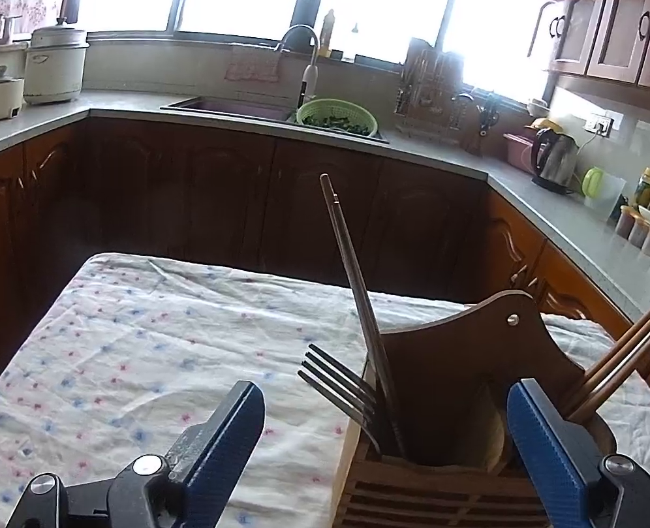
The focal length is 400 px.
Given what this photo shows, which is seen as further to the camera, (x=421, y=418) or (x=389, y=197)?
(x=389, y=197)

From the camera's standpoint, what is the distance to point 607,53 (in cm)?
98.2

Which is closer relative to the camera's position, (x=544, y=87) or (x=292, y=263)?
(x=292, y=263)

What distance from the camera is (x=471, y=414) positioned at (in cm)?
21.4

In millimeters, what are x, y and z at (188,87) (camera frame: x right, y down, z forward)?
(-647, -801, 1656)

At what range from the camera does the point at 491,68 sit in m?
1.744

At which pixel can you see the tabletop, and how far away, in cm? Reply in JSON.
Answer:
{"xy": [153, 346], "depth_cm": 36.6}

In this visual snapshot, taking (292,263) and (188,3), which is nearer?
(292,263)

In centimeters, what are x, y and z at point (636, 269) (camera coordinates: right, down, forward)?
(71.0, 0.5, 72.5)

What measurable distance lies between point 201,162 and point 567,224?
1.125m

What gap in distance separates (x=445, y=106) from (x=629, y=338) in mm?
1540

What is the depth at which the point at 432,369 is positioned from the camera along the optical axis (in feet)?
0.702

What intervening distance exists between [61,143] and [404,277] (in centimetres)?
129.6

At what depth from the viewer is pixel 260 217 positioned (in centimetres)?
136.3

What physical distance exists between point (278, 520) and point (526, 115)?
196.3 cm

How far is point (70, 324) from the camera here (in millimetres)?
366

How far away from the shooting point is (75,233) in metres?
1.286

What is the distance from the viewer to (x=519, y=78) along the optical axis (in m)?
1.742
